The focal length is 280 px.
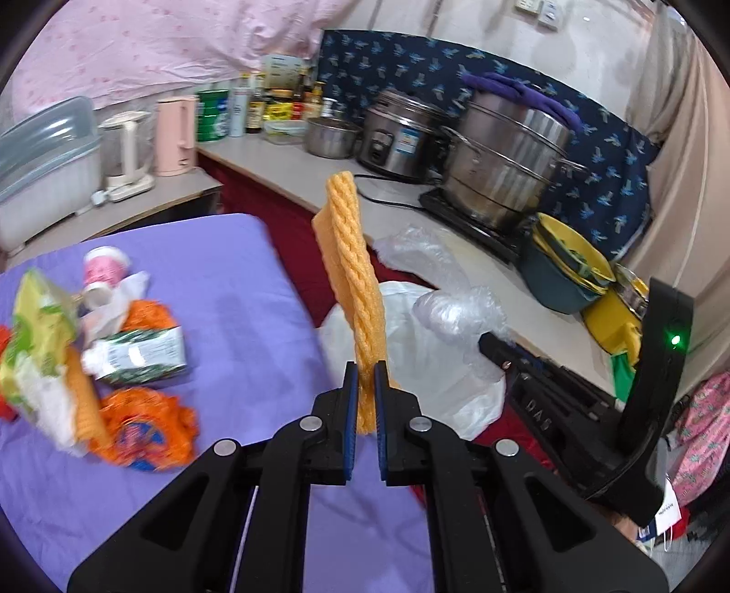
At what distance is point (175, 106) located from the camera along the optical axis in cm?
50.2

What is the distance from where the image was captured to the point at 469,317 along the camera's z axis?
8.10 inches

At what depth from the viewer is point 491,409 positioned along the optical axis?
0.299m

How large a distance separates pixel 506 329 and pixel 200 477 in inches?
8.71

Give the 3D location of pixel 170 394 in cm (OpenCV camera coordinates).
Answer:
(-21.7, 11.0, 24.3)

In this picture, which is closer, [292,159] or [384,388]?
[384,388]

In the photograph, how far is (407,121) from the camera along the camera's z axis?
671mm

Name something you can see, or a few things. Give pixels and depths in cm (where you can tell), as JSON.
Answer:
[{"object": "pink kettle", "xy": [176, 137], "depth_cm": 56.9}, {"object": "purple tablecloth", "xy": [237, 292], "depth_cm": 38.2}, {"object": "pink cup", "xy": [103, 274]}, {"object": "yellow-green bag", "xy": [37, 329]}, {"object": "dish rack", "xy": [46, 155]}, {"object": "green carton", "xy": [137, 356], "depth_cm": 22.1}]

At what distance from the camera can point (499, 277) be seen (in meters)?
0.550

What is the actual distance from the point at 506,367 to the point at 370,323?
0.367 ft

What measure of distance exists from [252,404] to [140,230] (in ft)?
1.367

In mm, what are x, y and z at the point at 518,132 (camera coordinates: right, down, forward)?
(314, -337, 443)

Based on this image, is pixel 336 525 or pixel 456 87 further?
pixel 456 87

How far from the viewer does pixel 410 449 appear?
0.228ft

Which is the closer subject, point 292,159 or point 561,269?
point 561,269

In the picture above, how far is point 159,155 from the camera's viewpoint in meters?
0.585

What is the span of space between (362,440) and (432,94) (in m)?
1.038

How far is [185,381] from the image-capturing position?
0.262 m
